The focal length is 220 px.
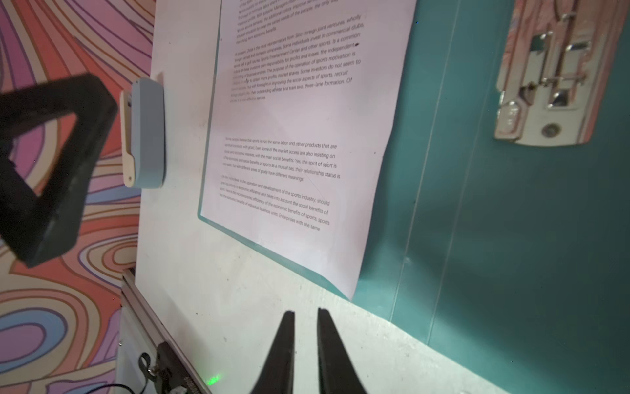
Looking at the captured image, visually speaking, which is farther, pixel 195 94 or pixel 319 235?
pixel 195 94

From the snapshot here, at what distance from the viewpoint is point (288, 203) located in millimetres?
185

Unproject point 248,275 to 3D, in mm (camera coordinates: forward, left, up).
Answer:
(217, 53, -72)

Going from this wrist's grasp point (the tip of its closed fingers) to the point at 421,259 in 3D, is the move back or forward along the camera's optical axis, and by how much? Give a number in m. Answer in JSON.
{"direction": "forward", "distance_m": 0.031}

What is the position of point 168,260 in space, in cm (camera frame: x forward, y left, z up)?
(32.8, 19.8, -8.9)

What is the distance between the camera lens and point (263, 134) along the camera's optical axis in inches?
8.09

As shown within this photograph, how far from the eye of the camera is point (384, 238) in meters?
0.138

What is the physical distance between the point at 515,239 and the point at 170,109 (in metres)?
0.398

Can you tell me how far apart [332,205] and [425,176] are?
0.062m

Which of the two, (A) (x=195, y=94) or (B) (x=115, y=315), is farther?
(B) (x=115, y=315)

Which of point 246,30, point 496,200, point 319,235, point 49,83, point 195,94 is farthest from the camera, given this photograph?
point 195,94

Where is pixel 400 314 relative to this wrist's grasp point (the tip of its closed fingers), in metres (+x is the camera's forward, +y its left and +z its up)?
(0.038, -0.060, -0.016)

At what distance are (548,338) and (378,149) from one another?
0.112m

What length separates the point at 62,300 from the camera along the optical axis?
396 mm

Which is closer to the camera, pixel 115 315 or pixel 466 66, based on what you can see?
pixel 466 66

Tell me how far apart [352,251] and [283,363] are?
0.094 m

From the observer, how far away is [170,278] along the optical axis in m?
0.326

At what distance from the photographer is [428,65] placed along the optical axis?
124 mm

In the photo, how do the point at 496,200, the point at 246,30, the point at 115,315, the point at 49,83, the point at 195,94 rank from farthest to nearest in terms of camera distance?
the point at 115,315, the point at 195,94, the point at 246,30, the point at 496,200, the point at 49,83

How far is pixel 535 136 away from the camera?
0.096 m

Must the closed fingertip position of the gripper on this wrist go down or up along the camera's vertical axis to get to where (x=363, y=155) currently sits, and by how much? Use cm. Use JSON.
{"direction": "up", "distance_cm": 7.6}

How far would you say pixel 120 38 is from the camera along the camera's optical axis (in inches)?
15.21

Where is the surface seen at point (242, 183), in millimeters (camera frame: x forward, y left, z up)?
(224, 61, 12)

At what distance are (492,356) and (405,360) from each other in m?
0.043

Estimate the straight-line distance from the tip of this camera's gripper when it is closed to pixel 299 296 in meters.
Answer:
0.088

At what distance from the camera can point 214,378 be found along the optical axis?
25.3 centimetres

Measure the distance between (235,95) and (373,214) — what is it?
0.183 metres
